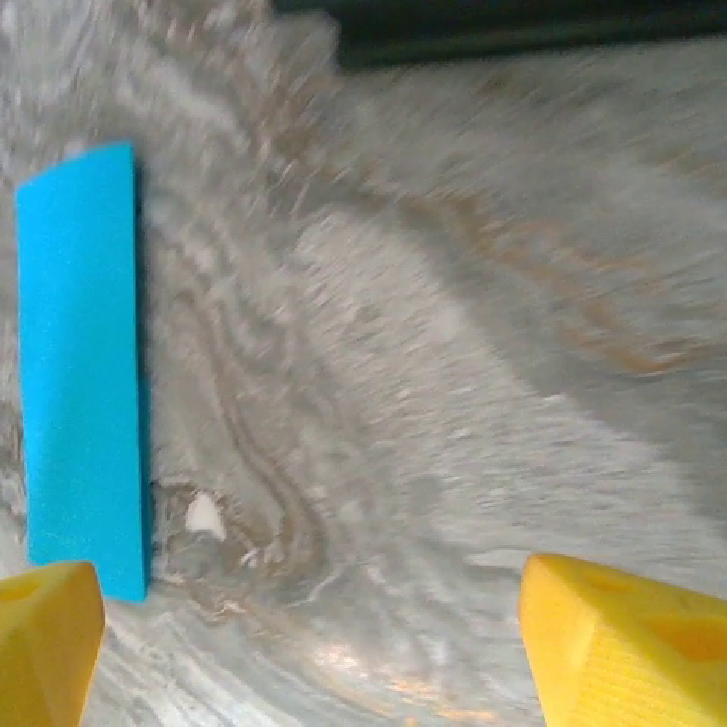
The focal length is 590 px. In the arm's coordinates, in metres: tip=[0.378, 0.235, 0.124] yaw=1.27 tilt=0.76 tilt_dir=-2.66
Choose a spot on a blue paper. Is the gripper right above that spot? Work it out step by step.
Blue paper: pixel (79, 241)
Spot straight below the gripper: (499, 497)
Error right in the picture ≈ -0.189 m
Error up in the picture ≈ 0.109 m
Picture right, in the arm's axes = (cos(yaw), sin(yaw)) = (cos(1.27), sin(1.27)) = (0.296, 0.955)
Picture up, in the arm's axes = (-sin(yaw), cos(yaw)) = (-0.955, 0.296)
Move = error right · picture right + error up · picture up = -0.189 · (0.296, 0.955) + 0.109 · (-0.955, 0.296) = (-0.160, -0.148) m
Goal = tip + move = (0.378, 0.235) + (-0.160, -0.148) = (0.218, 0.087) m
Length of the move = √((-0.160)² + (-0.148)²) = 0.218 m
Lined up (within 0.02 m)? 0.218 ≥ 0.02, so no
